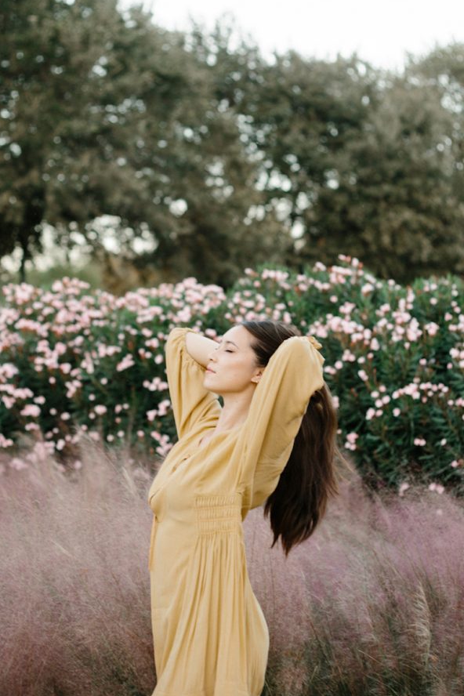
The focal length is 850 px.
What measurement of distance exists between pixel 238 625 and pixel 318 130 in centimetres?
2501

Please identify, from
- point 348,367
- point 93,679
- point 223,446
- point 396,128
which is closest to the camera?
point 223,446

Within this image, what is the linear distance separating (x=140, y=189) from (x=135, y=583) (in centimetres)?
1826

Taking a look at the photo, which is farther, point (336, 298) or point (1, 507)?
point (336, 298)

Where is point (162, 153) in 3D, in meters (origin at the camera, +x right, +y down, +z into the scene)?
(-1.85, -5.19, 22.42)

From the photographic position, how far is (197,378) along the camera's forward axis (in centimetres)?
285

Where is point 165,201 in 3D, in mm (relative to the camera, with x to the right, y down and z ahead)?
(-1768, -3923, 22528)

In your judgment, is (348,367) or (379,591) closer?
(379,591)

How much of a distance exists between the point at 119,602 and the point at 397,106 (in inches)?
979

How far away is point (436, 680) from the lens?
120 inches

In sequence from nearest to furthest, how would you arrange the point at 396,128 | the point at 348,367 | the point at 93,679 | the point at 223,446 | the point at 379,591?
1. the point at 223,446
2. the point at 93,679
3. the point at 379,591
4. the point at 348,367
5. the point at 396,128

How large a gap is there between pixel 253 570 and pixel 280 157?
23745 mm

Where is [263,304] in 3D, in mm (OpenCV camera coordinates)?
(243, -333, 6506)

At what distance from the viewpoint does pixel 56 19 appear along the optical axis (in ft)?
67.1

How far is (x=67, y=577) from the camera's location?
3446mm

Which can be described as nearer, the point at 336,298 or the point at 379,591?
the point at 379,591

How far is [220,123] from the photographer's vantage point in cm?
2427

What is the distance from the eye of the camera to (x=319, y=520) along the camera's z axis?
2766 mm

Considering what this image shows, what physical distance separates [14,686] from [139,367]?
370cm

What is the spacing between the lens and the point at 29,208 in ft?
70.0

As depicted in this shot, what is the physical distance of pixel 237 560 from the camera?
2.35 meters

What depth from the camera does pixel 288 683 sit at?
3.00 m

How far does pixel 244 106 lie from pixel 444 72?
8760 millimetres
